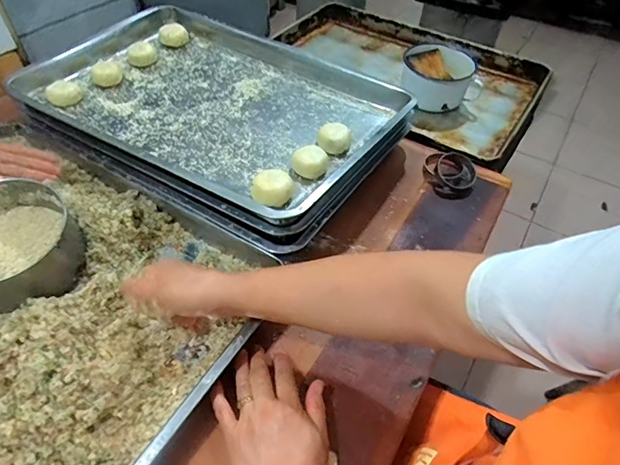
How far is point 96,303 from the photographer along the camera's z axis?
48.6 centimetres

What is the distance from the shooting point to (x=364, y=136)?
0.69 meters

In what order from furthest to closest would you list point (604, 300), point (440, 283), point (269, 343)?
1. point (269, 343)
2. point (440, 283)
3. point (604, 300)

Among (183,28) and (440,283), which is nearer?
(440,283)

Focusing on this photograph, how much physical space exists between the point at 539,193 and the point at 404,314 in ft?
4.78

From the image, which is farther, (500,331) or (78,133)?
(78,133)

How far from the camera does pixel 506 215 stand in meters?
1.53

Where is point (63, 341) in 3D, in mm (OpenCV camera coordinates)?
(-255, 113, 438)

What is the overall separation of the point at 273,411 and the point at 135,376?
0.15 meters

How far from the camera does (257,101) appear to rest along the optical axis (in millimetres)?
751

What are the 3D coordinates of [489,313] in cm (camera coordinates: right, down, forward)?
(12.8, 5.8, 30.2)

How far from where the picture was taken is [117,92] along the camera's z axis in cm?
76.3

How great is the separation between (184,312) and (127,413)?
113mm

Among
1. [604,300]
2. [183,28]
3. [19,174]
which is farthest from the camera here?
[183,28]

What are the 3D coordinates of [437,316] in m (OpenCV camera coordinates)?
(0.108, 0.072, 0.361)

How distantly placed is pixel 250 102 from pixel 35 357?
1.666 feet

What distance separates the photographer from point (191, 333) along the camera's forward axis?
508 mm

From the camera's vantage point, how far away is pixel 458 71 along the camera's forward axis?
3.056 ft

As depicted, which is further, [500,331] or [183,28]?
[183,28]

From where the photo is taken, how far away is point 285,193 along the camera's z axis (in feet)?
1.83

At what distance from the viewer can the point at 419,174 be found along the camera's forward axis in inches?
28.70

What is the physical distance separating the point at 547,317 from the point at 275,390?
0.918ft

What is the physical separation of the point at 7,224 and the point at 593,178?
1807 mm
